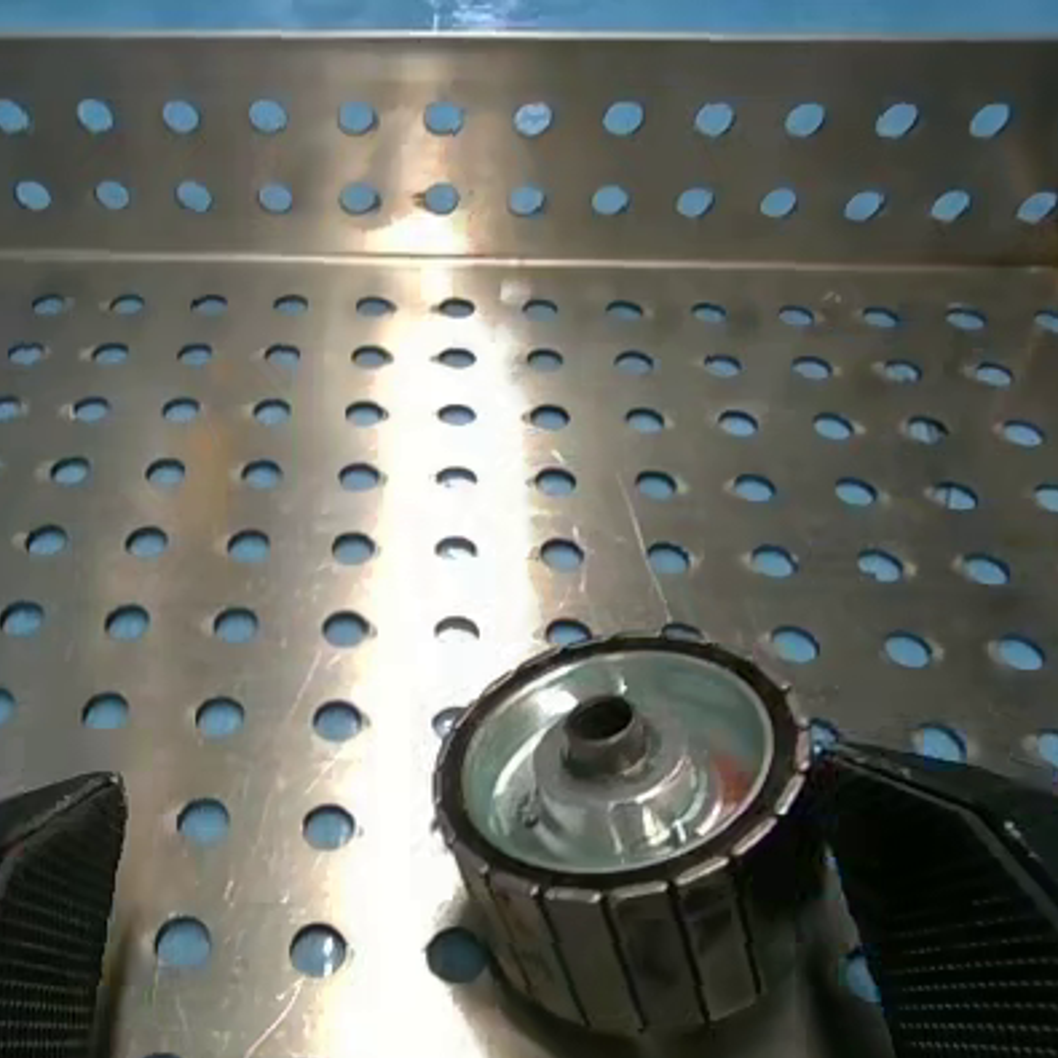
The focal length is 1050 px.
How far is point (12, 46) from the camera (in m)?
0.179
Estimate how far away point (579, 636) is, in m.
0.146
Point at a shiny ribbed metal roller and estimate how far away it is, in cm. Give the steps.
Pixel: (622, 858)
Endpoints: (571, 1024), (651, 636)
Apparent size = √((651 - 571)² + (1024 - 636)²) = 396 px
Physical size ≈ 3.9 cm
Distance = focal length · physical size / apparent size = 1050 · 3.9 / 396 = 10.3 cm
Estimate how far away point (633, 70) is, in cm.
17.7
